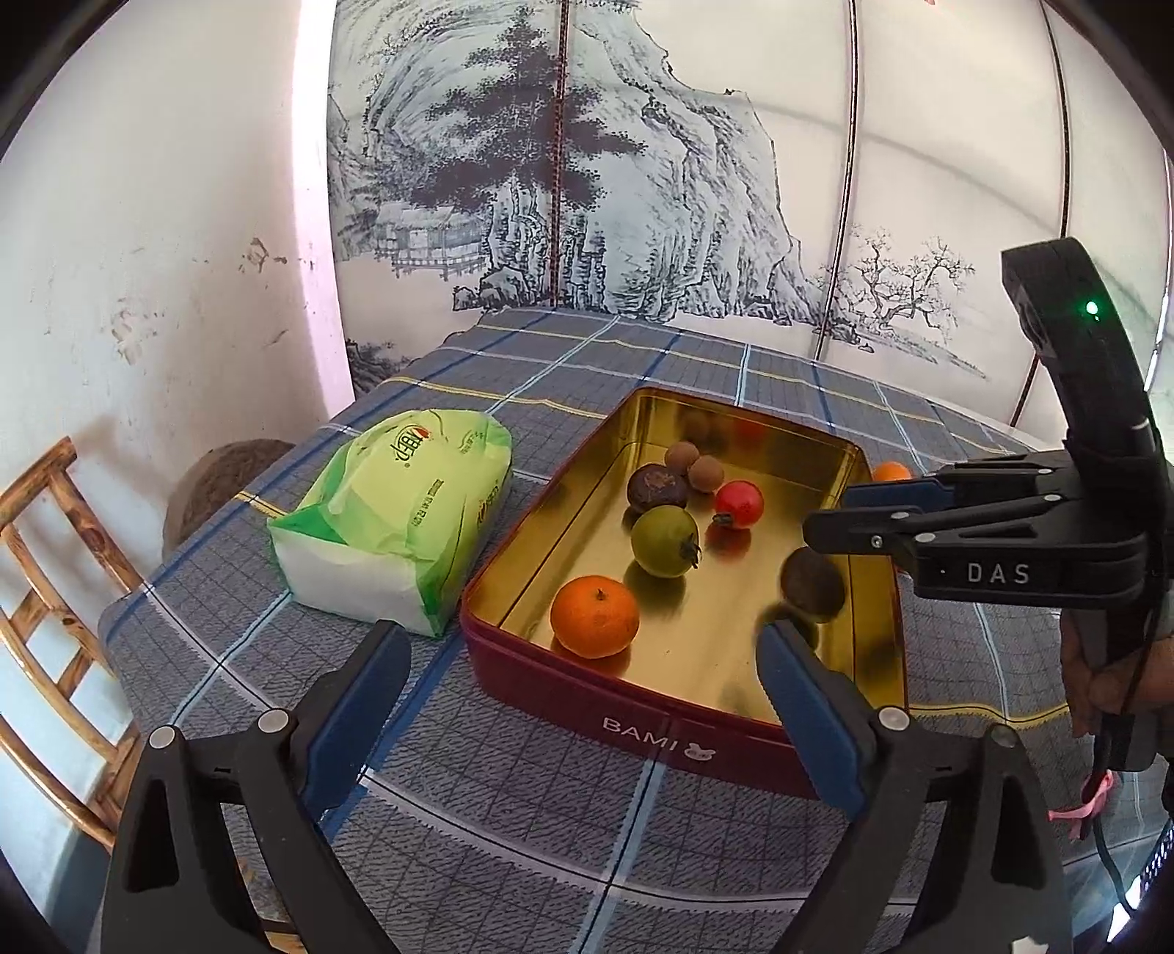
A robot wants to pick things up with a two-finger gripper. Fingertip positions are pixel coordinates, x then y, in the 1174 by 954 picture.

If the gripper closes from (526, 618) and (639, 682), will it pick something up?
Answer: No

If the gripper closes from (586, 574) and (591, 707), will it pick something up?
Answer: No

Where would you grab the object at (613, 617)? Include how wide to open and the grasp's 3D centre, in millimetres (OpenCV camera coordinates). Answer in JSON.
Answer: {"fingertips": [[539, 612], [652, 650]], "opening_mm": 55, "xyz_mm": [5, 60, 200]}

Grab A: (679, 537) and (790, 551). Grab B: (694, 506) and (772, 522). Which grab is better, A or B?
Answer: B

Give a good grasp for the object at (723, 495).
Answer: [[679, 508], [784, 524]]

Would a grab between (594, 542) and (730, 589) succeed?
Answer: Yes

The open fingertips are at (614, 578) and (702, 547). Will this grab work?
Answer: Yes

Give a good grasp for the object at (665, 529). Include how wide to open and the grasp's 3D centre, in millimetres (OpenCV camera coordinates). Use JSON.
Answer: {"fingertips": [[614, 549], [708, 571]], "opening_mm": 52, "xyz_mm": [41, 32, 237]}

